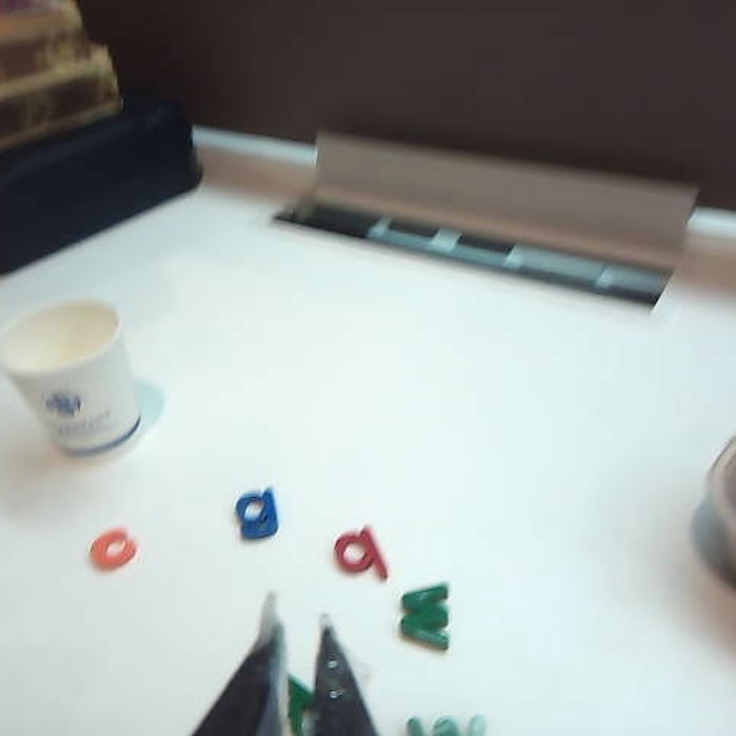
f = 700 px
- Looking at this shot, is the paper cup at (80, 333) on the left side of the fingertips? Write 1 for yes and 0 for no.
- 1
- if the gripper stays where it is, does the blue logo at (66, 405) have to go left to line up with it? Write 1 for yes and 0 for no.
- 0
